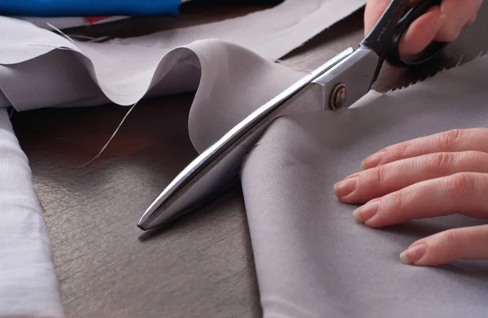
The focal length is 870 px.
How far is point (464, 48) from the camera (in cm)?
54.8
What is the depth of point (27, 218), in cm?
38.9
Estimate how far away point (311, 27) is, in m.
0.592
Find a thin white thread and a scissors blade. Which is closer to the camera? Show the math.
Thin white thread: pixel (111, 137), depth: about 45.6 cm
Scissors blade: pixel (251, 130), depth: about 40.8 cm
Compare the depths: 40.8 < 45.6
Answer: scissors blade
